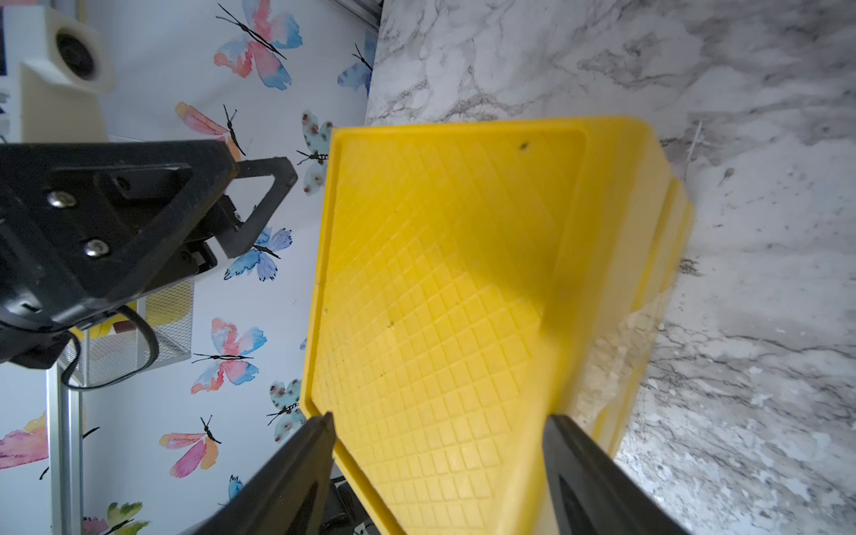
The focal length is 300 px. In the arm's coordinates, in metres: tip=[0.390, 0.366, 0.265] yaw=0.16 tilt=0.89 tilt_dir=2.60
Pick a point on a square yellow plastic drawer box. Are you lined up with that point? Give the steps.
Square yellow plastic drawer box: at (504, 236)
Spot straight below the gripper: (489, 407)
Gap right in the picture ≈ 0.010 m
Gap up in the picture ≈ 0.062 m
Picture right, in the arm's axes = (cos(yaw), sin(yaw)) = (cos(0.16), sin(0.16)) = (0.987, 0.159)
Picture up, in the arm's axes = (-sin(yaw), cos(yaw)) = (-0.159, 0.987)
Move = gap right · picture right + gap up · picture up = 0.010 · (0.987, 0.159) + 0.062 · (-0.159, 0.987) = (0.000, 0.063) m
New position = tip + move = (0.390, 0.366) + (0.000, 0.063) = (0.390, 0.429) m
Length of the move = √(0.000² + 0.063²) = 0.063 m
Lined up (within 0.02 m)? 0.063 ≥ 0.02, so no
